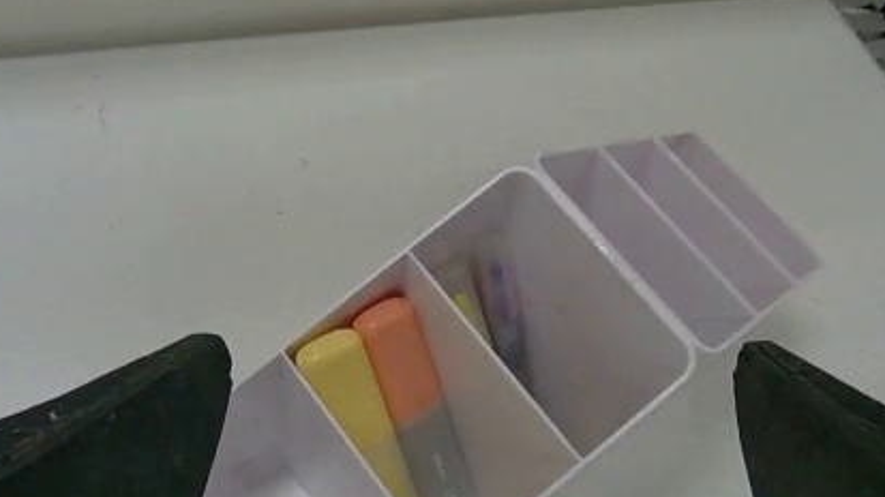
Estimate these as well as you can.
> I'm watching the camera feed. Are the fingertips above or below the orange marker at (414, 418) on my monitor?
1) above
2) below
1
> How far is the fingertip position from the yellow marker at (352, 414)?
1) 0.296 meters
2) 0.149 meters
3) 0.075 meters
2
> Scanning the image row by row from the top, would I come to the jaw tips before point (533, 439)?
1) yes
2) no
1
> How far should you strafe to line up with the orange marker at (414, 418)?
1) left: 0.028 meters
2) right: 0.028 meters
1
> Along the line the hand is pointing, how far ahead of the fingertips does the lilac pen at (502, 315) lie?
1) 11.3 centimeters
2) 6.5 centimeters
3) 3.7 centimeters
1
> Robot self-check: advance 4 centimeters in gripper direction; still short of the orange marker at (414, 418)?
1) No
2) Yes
2
